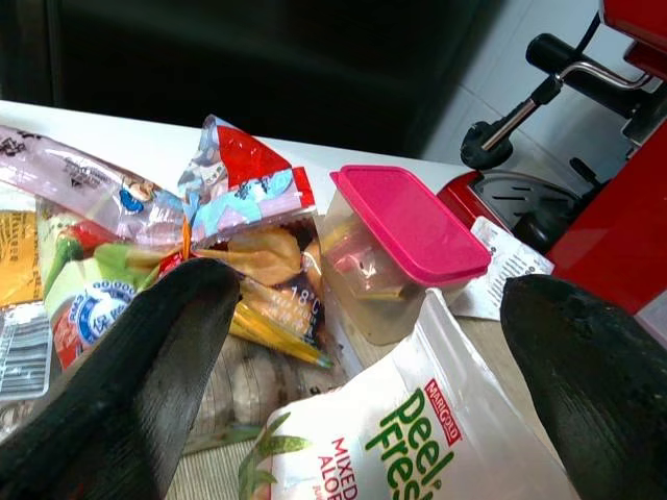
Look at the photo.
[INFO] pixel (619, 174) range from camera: 24.9 centimeters
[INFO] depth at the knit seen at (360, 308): can't see any knit
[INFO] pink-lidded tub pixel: (401, 250)
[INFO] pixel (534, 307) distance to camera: 8.5 centimeters
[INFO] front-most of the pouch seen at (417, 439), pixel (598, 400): pixel (598, 400)
